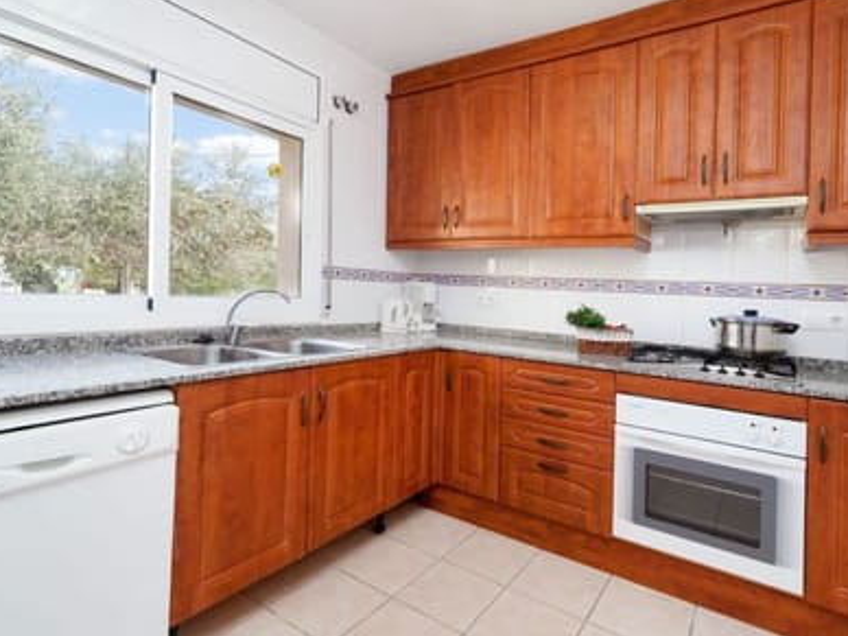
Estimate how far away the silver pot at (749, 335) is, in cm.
193.7
